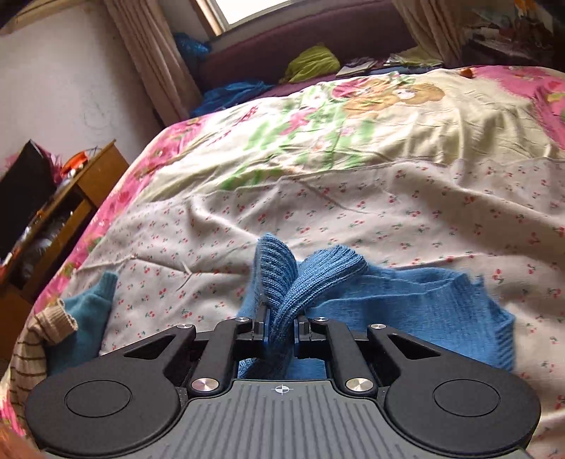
Query: Estimate depth: the spot at pixel <367, 246>.
Result: Looks like 0.310 meters.
Query: Distance of the spot at pixel <357, 121> from the lens?
Result: Roughly 0.522 meters from the viewpoint.
Query: Guess how far the spot at pixel <450, 319> is from the lens.
Result: The camera is 0.201 meters from the spot at pixel <450, 319>.
